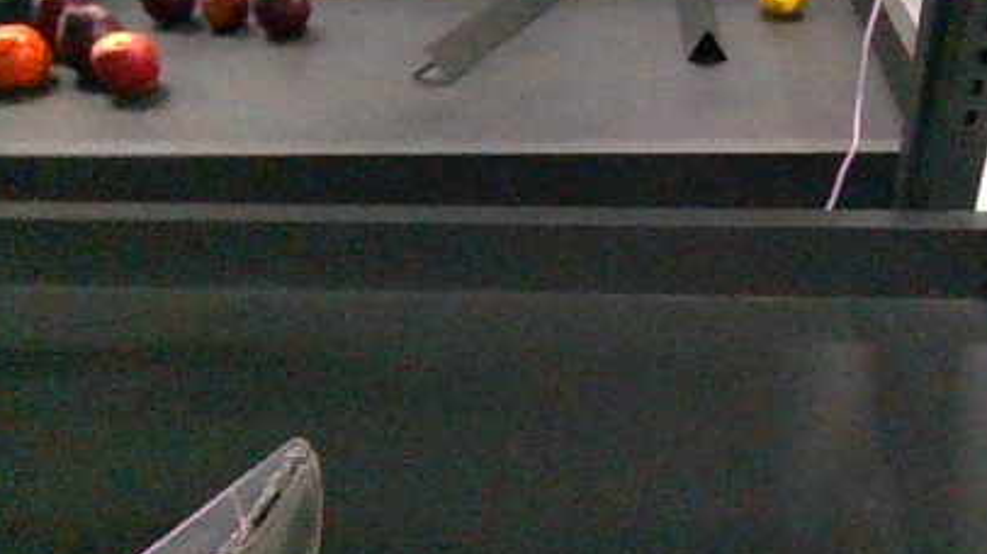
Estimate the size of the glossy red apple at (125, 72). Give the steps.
Real size ≈ 8.0 cm
Endpoints: (125, 32), (125, 98)
Apparent size = 98 - 32 = 66 px
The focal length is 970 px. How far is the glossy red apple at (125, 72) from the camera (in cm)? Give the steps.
Depth = focal length · real size / apparent size = 970 · 8.0 / 66 = 117.6 cm
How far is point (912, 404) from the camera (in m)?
0.700
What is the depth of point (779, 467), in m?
0.650
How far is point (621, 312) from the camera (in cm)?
79.6
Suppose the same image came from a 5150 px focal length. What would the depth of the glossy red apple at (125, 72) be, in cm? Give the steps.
Depth = focal length · real size / apparent size = 5150 · 8.0 / 66 = 624.2 cm
